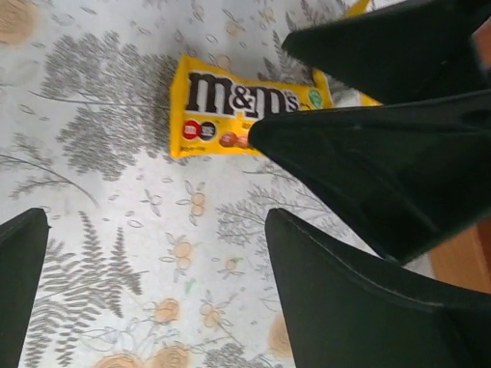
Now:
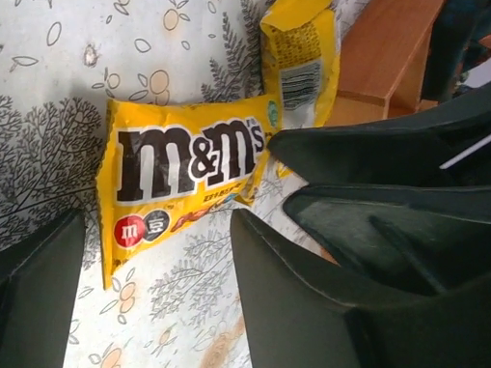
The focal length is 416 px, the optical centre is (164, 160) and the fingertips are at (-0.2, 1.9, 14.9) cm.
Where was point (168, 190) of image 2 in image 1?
[215, 109]
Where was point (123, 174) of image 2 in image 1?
[190, 96]
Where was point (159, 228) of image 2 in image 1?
[209, 133]
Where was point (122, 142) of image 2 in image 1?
[190, 78]
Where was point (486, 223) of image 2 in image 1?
[450, 135]
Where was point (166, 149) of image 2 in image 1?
[215, 85]
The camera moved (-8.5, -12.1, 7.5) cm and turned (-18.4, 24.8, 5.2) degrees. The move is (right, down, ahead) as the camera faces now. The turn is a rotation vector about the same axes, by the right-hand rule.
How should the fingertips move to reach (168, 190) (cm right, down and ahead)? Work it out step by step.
Match in image 1: (215, 109)
Lens distortion: small
With the camera's turn undone = (215, 109) rotated by (18.4, -24.8, -5.2) degrees = (12, -42)
Disparity in y = -42 - 190 = -232 px
Pixels from centre = -42 - 160 = -202 px
Depth = (focal length * move down - pixels from centre * move ahead) / disparity = (416 * (-12.1) - (-202) * 7.5) / (-232) = (-5033.6 - (-1515)) / (-232) = -3518.6 / (-232) = 15.2 cm
Right of the camera = (x - centre x) * depth / focal length = (168 - 164) * 15.2 / 416 = 0.1 cm
Down from the camera = (y - centre y) * depth / focal length = (190 - 160) * 15.2 / 416 = 1.1 cm
Offset = (right, down, depth) - fingertips = (0.1, 1.1, 15.2) - (-0.2, 1.9, 14.9) = (0.3, -0.8, 0.3) cm
Between the fingers? maybe
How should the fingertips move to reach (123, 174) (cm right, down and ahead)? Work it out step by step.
Match in image 1: (190, 96)
Lens distortion: small
With the camera's turn undone = (190, 96) rotated by (18.4, -24.8, -5.2) degrees = (-22, -60)
Disparity in y = -60 - 174 = -234 px
Pixels from centre = -60 - 160 = -220 px
Depth = (focal length * move down - pixels from centre * move ahead) / disparity = (416 * (-12.1) - (-220) * 7.5) / (-234) = (-5033.6 - (-1650)) / (-234) = -3383.6 / (-234) = 14.5 cm
Right of the camera = (x - centre x) * depth / focal length = (123 - 164) * 14.5 / 416 = -1.4 cm
Down from the camera = (y - centre y) * depth / focal length = (174 - 160) * 14.5 / 416 = 0.5 cm
Offset = (right, down, depth) - fingertips = (-1.4, 0.5, 14.5) - (-0.2, 1.9, 14.9) = (-1.2, -1.4, -0.4) cm
Between the fingers? maybe
